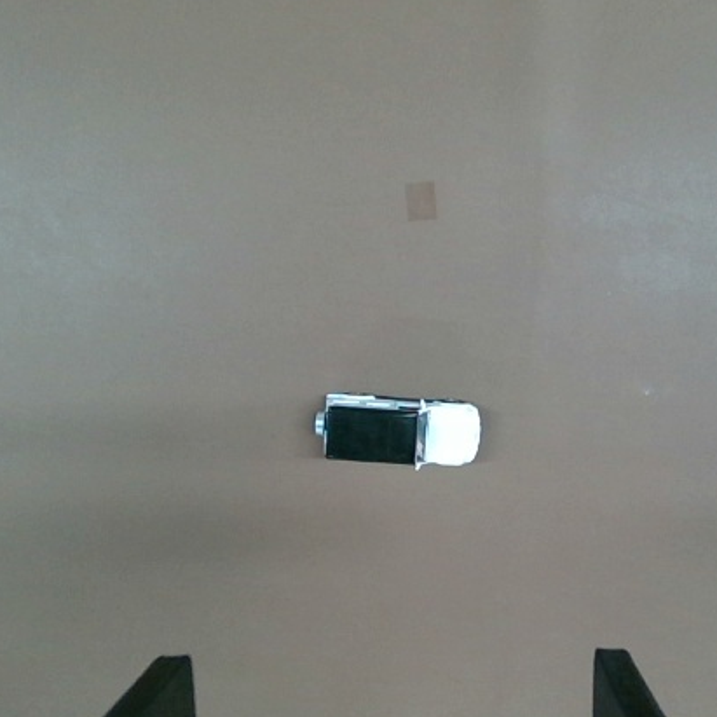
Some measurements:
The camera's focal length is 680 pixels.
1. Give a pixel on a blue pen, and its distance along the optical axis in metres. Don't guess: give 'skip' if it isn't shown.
skip
2. Give the pixel coordinates of the jeep toy. Don't guess: give 'skip' if it isn't shown.
396,433
